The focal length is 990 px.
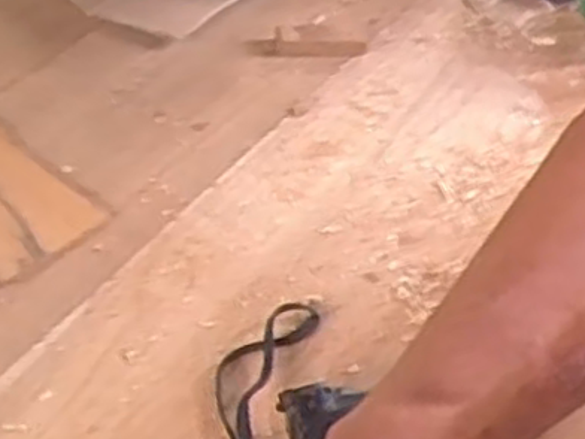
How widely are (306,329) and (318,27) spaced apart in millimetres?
272

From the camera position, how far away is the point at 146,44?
26.87 inches

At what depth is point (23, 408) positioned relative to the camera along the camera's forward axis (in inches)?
18.58

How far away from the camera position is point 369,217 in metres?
0.59

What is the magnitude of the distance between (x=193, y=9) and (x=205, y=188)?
0.15 m

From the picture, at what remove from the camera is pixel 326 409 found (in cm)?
45.4

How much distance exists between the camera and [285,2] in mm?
735

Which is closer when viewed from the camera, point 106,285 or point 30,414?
point 30,414

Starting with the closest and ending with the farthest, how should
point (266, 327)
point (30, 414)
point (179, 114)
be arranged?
point (30, 414) → point (266, 327) → point (179, 114)

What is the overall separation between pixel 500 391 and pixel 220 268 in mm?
262

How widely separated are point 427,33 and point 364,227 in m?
0.22

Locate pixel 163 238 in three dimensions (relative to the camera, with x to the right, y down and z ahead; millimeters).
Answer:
(-74, 11, 563)

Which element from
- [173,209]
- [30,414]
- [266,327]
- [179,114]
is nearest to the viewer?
[30,414]

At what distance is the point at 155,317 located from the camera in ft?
1.71

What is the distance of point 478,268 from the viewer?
34.0 centimetres

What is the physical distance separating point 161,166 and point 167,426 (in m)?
0.18

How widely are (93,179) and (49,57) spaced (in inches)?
4.94

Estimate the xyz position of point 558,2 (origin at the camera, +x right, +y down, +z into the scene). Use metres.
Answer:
(0.209, -0.171, 0.779)

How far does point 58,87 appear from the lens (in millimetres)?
644

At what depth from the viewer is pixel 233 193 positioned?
594 millimetres

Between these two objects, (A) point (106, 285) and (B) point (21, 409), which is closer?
(B) point (21, 409)

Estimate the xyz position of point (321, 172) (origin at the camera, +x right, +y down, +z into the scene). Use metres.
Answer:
(0.018, -0.029, 0.615)
